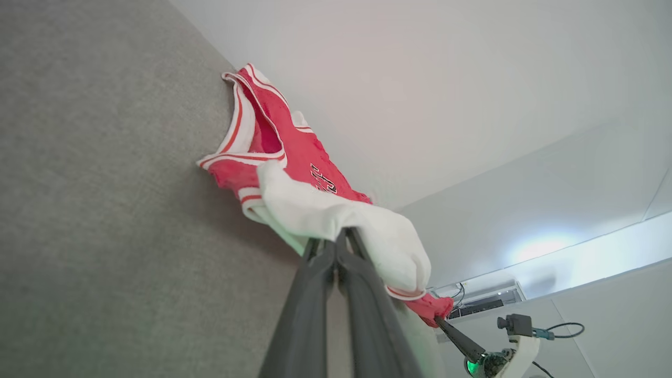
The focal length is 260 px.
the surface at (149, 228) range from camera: 15.3 cm.
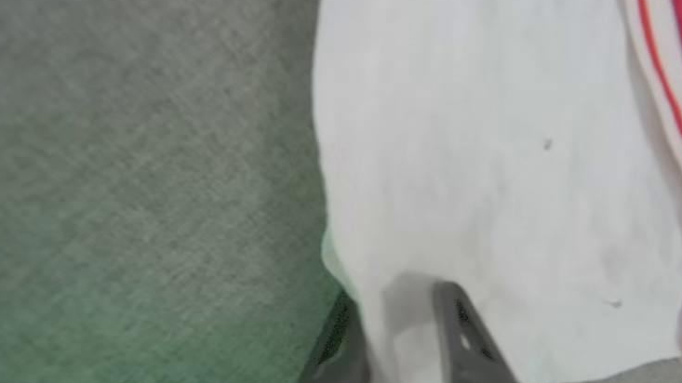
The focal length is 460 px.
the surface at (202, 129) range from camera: 9.8 cm.
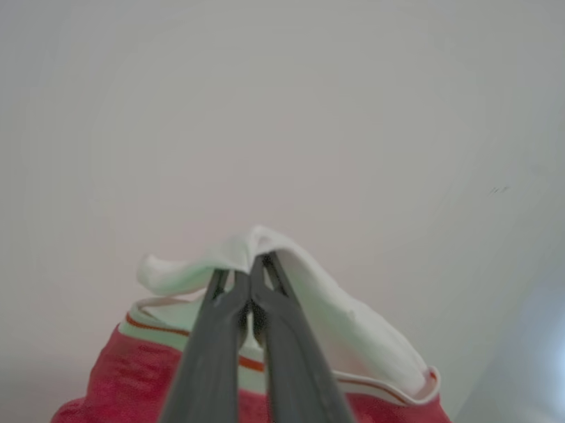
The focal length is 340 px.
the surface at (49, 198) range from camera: 21.3 cm.
